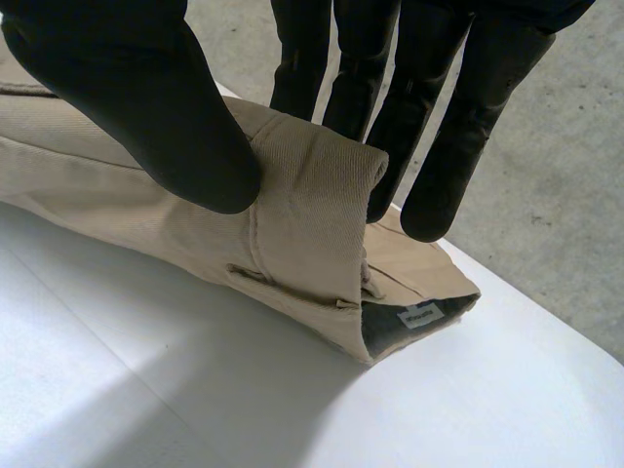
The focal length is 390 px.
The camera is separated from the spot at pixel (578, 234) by 56.1 centimetres.
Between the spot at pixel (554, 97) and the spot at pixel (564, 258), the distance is 23.7 centimetres.
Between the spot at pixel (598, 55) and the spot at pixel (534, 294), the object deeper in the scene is the spot at pixel (534, 294).
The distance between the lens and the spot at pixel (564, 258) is 57.6 centimetres.
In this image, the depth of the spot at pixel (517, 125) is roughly 56.1 centimetres.
